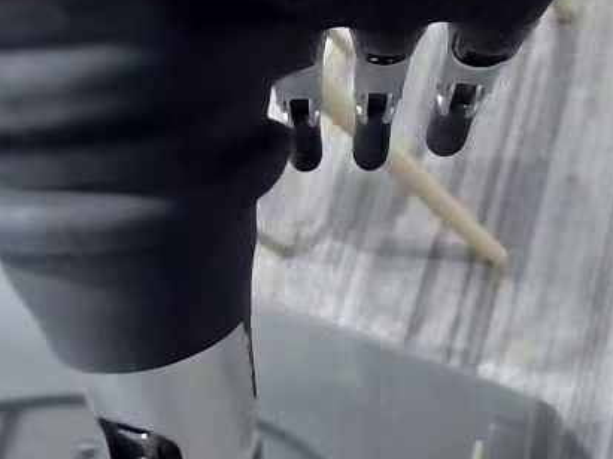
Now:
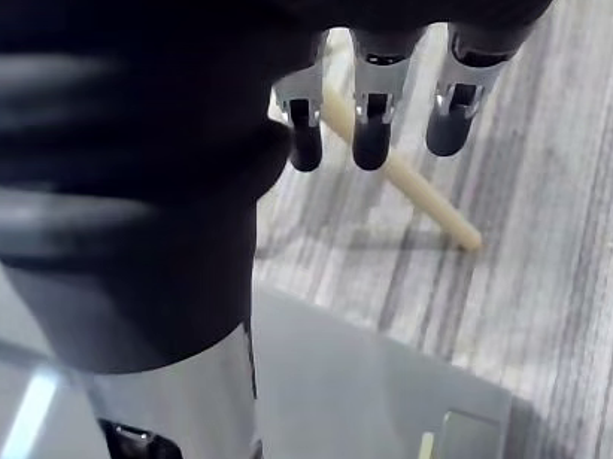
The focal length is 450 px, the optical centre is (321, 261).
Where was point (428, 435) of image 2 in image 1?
[479, 443]
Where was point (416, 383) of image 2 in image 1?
[473, 402]
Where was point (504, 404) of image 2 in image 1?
[531, 408]
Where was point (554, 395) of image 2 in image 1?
[573, 402]
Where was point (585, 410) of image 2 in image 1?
[600, 416]
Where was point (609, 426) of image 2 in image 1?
out of view
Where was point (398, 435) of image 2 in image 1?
[460, 446]
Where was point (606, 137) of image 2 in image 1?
out of view
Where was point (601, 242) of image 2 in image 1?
out of view
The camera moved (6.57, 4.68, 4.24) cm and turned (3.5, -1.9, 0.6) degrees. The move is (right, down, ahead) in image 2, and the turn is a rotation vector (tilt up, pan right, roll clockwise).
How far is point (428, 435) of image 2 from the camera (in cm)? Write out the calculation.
In image 1: (479, 443)
Lens distortion: small
Corrected for the turn = (479, 443) rotated by (-3.5, 1.9, -0.6) degrees = (503, 477)
Parallax in x = 503 - 428 = 75 px
Pixels from centre = 503 - 321 = 182 px
Depth = (focal length · move right - pixels from centre · move ahead) / parallax = (450 · 6.57 - 182 · 4.24) / 75 = (2956.5 - 771.68) / 75 = 2184.82 / 75 = 29.1 cm
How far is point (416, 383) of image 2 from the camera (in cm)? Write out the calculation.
In image 1: (473, 402)
Lens distortion: small
Corrected for the turn = (473, 402) rotated by (-3.5, 1.9, -0.6) degrees = (495, 433)
Parallax in x = 495 - 416 = 79 px
Pixels from centre = 495 - 321 = 174 px
Depth = (focal length · move right - pixels from centre · move ahead) / parallax = (450 · 6.57 - 174 · 4.24) / 79 = (2956.5 - 737.76) / 79 = 2218.74 / 79 = 28.1 cm
